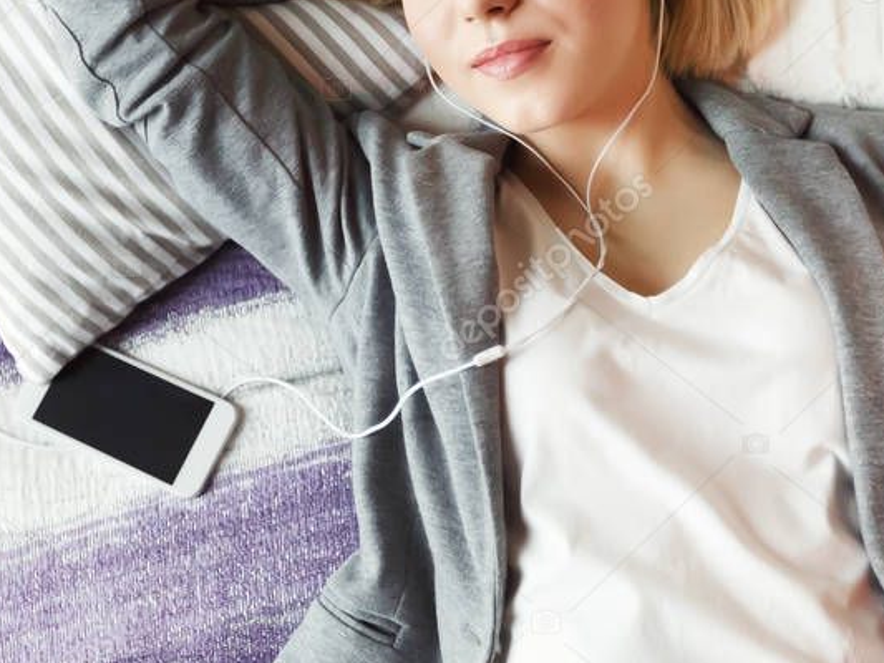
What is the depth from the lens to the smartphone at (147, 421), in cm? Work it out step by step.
Edges: (55, 375), (223, 458)
Real size across the view ~ 18.3 cm
Size in the image = sqrt((223 - 55)**2 + (458 - 375)**2) = 187 px
Focal length ~ 1340 px
Depth = focal length * real size / size in the image = 1340 * 18.3 / 187 = 131.1 cm
